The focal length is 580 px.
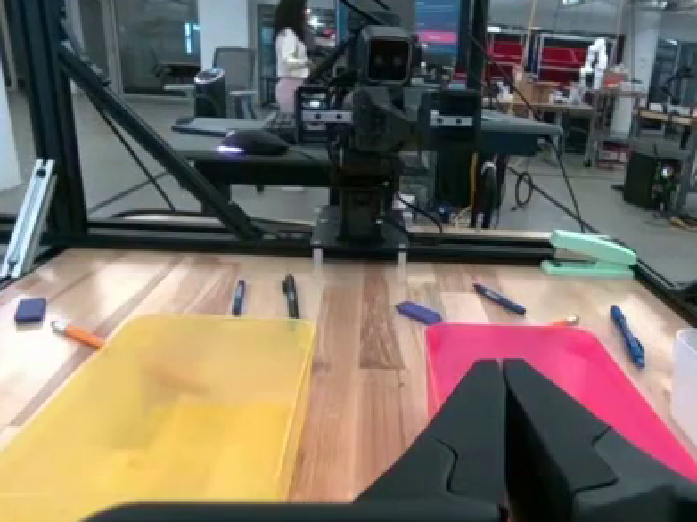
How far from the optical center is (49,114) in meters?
0.701

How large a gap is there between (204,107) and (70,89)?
1959mm

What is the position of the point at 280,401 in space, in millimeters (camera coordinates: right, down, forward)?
(-47, 101, 421)

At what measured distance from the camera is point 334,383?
0.453 meters

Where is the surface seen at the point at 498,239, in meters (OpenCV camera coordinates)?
(0.209, -0.030, 0.786)

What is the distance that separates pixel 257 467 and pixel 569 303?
0.407m

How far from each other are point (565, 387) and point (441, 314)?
0.638 ft

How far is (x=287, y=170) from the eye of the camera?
1069mm

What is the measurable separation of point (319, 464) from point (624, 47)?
4762 mm

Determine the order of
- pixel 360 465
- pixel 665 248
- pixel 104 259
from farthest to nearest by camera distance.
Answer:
pixel 665 248 > pixel 104 259 > pixel 360 465

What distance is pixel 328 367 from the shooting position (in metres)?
0.478

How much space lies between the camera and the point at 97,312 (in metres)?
0.572

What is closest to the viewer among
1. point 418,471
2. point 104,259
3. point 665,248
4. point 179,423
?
point 418,471

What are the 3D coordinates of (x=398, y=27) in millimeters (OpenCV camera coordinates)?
(53, -235, 594)

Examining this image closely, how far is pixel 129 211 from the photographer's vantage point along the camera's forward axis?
0.847 metres

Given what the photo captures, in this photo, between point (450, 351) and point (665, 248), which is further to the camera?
point (665, 248)

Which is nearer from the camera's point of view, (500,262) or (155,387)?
(155,387)

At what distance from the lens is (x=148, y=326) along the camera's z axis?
1.358ft

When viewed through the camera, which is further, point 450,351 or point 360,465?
point 450,351

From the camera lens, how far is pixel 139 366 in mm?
412

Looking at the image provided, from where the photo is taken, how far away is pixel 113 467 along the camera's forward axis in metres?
0.359

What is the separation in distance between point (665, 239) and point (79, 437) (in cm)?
400.7

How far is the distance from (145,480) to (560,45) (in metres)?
4.512
